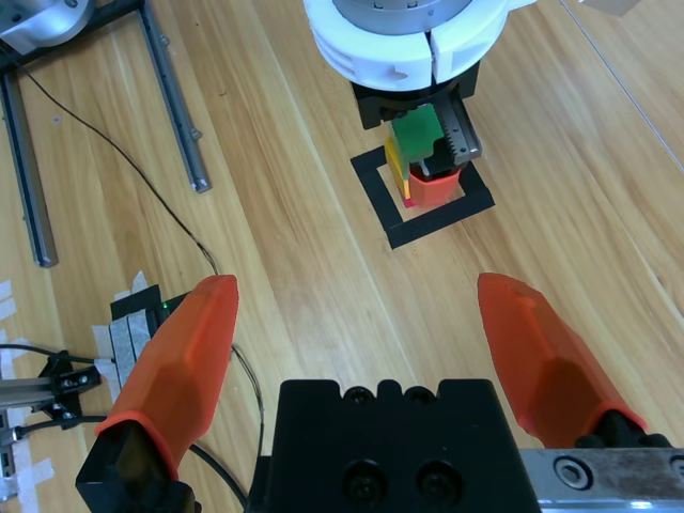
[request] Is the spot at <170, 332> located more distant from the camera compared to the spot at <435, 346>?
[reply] no
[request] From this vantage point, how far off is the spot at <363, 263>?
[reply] It's about 0.390 meters away.
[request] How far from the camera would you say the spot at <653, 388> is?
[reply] It's about 0.328 meters away.
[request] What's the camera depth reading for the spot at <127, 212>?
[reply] About 0.446 meters from the camera.
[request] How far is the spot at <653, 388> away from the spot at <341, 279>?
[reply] They're about 0.268 meters apart.
